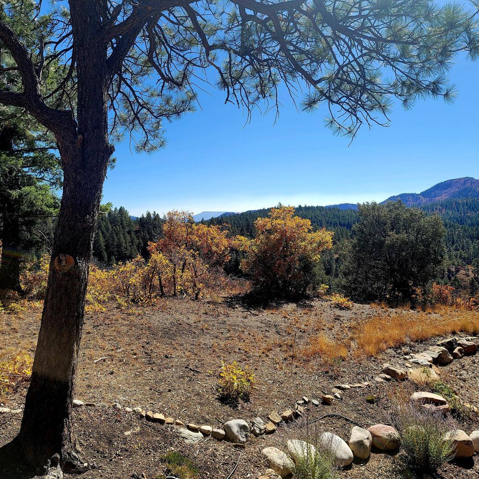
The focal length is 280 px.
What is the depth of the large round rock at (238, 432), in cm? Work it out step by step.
Opposite edges: (223, 429), (249, 429)
Actual span ≈ 29.9 cm
Span in pixels = 249 − 223 = 26 px
Distance from the camera = focal length × actual span / span in pixels = 280 × 29.9 / 26 = 322.0 cm
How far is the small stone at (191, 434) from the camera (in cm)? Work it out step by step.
Opposite edges: (176, 429), (203, 437)
Actual span ≈ 31.2 cm
Span in pixels = √((203 − 176)² + (437 − 429)²) = 28 px
Distance from the camera = focal length × actual span / span in pixels = 280 × 31.2 / 28 = 312.0 cm
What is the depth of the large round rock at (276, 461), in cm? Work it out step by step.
Opposite edges: (264, 448), (291, 473)
Actual span ≈ 36.7 cm
Span in pixels = √((291 − 264)² + (473 − 448)²) = 37 px
Distance from the camera = focal length × actual span / span in pixels = 280 × 36.7 / 37 = 277.7 cm
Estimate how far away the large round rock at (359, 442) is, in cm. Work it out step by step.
Opposite edges: (360, 427), (360, 459)
Actual span ≈ 35.6 cm
Span in pixels = 459 − 427 = 32 px
Distance from the camera = focal length × actual span / span in pixels = 280 × 35.6 / 32 = 311.5 cm
